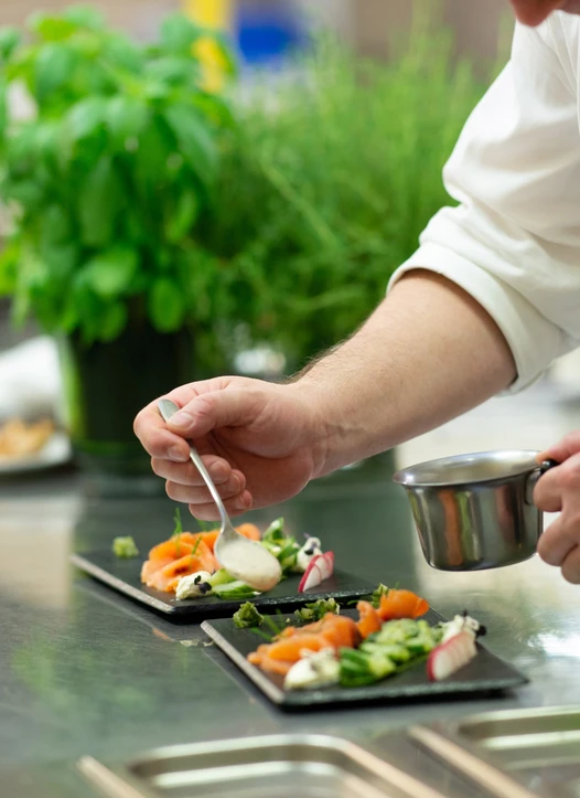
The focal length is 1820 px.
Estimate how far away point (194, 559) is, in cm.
139.3
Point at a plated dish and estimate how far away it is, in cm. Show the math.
Pixel: (361, 651)
Edges: (217, 645), (526, 680)
Size in the image = sqrt((526 - 217)^2 + (680 - 645)^2) = 311 px
Actual size ≈ 19.9 cm
Depth = focal length * actual size / size in the image = 1820 * 19.9 / 311 = 116.5 cm
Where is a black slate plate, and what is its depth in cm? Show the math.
Pixel: (383, 691)
Edges: (206, 634), (526, 682)
Size in the image = sqrt((526 - 206)^2 + (682 - 634)^2) = 324 px
Actual size ≈ 20.2 cm
Depth = focal length * actual size / size in the image = 1820 * 20.2 / 324 = 113.5 cm
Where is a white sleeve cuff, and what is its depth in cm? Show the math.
Pixel: (500, 307)
Edges: (422, 245), (555, 358)
Size in the image = sqrt((555 - 422)^2 + (358 - 245)^2) = 175 px
Actual size ≈ 14.3 cm
Depth = focal length * actual size / size in the image = 1820 * 14.3 / 175 = 148.7 cm
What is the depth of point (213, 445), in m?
1.369
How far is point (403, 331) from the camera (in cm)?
146.6
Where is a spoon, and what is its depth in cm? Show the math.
Pixel: (231, 540)
Edges: (160, 401), (264, 588)
Size in the image = sqrt((264 - 160)^2 + (588 - 401)^2) = 214 px
Actual size ≈ 15.8 cm
Depth = focal length * actual size / size in the image = 1820 * 15.8 / 214 = 134.4 cm
